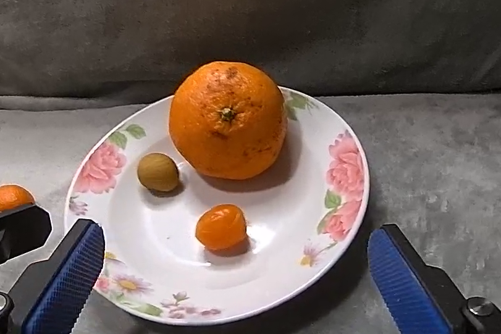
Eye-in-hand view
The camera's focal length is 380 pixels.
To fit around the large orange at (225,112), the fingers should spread 2.8 inches.
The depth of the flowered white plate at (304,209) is 8.3 inches.
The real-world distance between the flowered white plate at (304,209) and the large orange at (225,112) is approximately 2.8 inches.
